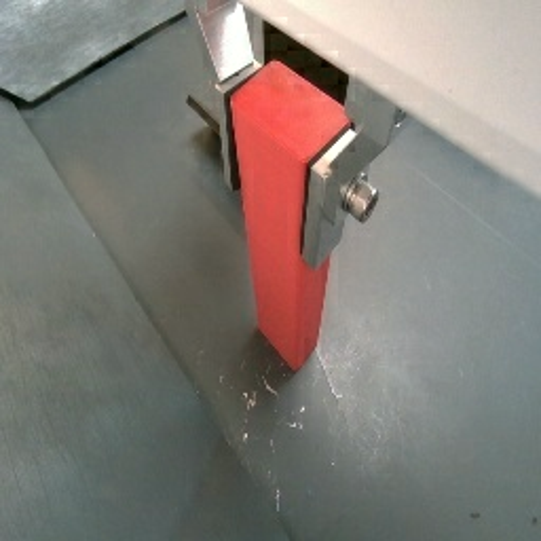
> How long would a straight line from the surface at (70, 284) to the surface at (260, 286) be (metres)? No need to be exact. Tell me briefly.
Going straight from the surface at (70, 284) to the surface at (260, 286) covers 0.13 metres.
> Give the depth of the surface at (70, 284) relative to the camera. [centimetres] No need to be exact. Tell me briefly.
The surface at (70, 284) has a depth from the camera of 22 centimetres.
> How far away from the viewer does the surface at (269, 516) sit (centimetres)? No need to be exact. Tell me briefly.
From where the picture was taken, the surface at (269, 516) is about 19 centimetres away.
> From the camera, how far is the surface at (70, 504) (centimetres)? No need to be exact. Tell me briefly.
Along the camera's viewing axis, the surface at (70, 504) is 14 centimetres out.
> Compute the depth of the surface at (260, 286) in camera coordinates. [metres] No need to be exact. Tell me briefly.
The estimated depth of the surface at (260, 286) from the camera is 0.20 metres.
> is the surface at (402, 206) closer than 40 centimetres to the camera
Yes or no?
Yes.
